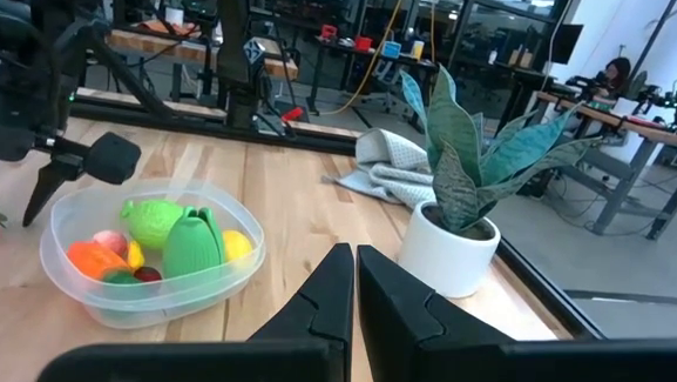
Query: Which is the far one, the point at (166, 232) or the point at (381, 148)?
A: the point at (166, 232)
B: the point at (381, 148)
Result: B
Query: When you look at this photo, can you tell me which of the two, the point at (621, 172) or the point at (401, 111), is positioned farther away from the camera that took it?
A: the point at (401, 111)
B: the point at (621, 172)
Result: A
Query: Compute the depth of the point at (573, 223) in camera coordinates.
A: 5.20 m
B: 2.91 m
C: 0.91 m
D: 1.62 m
Result: B
Query: Depth of the point at (483, 198) from the viewer?
A: 0.18 m
B: 1.78 m
C: 0.39 m
D: 0.83 m
Result: C
Query: I want to know how far the point at (542, 209) is from the camera.
A: 3.02 m
B: 1.43 m
C: 0.68 m
Result: A
